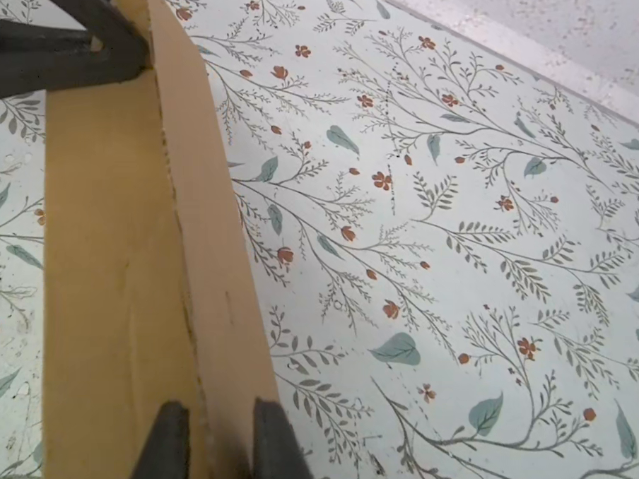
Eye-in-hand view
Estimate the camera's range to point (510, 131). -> Approx. 0.489 m.
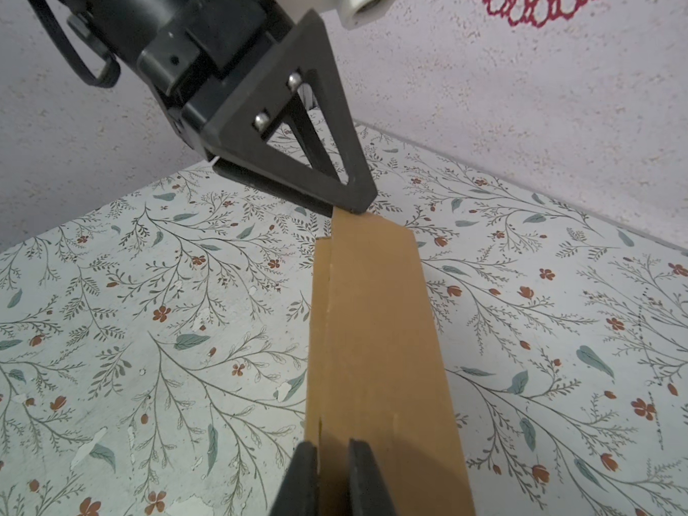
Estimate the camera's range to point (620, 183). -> Approx. 0.463 m.
